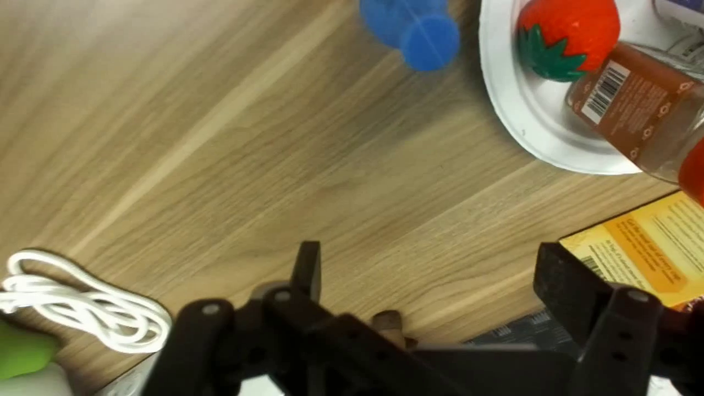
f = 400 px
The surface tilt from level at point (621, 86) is 90°.
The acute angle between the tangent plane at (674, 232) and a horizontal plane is 87°.
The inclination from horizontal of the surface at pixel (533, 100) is 43°.
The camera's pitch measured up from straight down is 39°.
